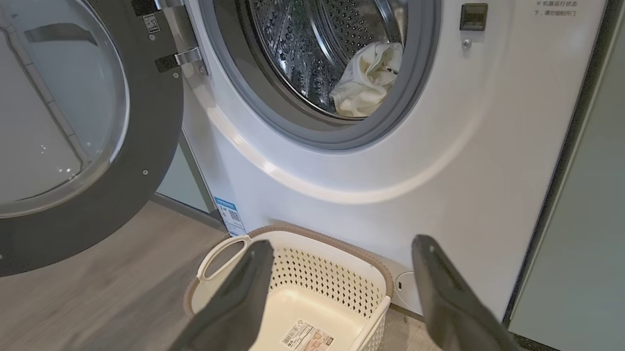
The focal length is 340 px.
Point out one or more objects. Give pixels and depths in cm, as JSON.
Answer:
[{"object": "washing machine", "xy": [470, 136], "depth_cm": 33.0}, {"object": "cream basket", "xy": [290, 259], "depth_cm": 63.8}]

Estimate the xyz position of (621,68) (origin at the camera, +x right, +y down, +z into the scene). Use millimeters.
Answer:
(230, -82, 234)

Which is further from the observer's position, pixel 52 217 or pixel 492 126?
pixel 52 217

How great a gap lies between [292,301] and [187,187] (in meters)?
0.357

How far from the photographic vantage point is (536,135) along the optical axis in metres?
0.292

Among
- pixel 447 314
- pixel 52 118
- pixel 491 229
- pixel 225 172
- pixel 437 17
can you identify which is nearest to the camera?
pixel 447 314

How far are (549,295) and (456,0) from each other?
34.4cm

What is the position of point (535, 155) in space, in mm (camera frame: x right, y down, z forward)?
(208, -20, 301)

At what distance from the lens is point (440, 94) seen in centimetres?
34.4

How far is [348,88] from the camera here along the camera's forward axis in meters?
0.558

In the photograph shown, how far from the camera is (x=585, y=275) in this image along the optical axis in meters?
0.331

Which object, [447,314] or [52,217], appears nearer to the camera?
[447,314]

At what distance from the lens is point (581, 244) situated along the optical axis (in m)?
0.317

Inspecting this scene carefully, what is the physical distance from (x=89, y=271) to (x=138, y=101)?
0.587 metres

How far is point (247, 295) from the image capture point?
0.083 metres

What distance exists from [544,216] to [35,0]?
1.940ft

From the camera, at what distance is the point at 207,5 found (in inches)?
18.56

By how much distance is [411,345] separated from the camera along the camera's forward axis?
526mm
